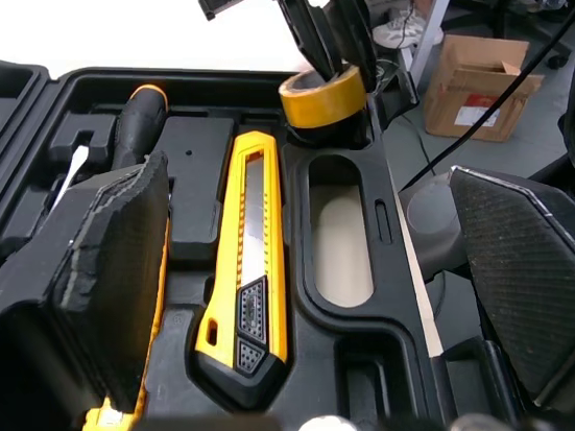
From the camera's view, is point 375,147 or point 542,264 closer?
point 542,264

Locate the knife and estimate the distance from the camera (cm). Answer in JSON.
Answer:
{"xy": [253, 262], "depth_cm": 17.8}

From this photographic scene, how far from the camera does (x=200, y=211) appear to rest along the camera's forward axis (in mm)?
192

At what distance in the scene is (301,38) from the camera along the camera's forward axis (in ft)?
0.66

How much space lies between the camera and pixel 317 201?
8.71 inches

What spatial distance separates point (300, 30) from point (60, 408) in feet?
0.62

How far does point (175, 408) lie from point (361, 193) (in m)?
0.12

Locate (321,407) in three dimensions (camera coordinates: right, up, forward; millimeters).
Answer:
(12, -66, 142)

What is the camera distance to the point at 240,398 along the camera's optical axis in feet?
0.47

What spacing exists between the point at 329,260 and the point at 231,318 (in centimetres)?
6.3

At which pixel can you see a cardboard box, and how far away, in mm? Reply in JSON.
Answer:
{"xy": [476, 85], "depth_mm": 1194}

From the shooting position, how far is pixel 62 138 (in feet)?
0.71

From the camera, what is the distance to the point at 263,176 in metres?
0.21

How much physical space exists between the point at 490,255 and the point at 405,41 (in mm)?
1586

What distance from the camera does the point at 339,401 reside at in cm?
14.4

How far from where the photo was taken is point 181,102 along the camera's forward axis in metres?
0.25

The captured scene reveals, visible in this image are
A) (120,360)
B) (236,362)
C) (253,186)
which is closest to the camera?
(120,360)

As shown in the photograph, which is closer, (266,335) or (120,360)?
(120,360)

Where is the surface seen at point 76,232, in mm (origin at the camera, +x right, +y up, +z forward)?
(-32, -2, 61)
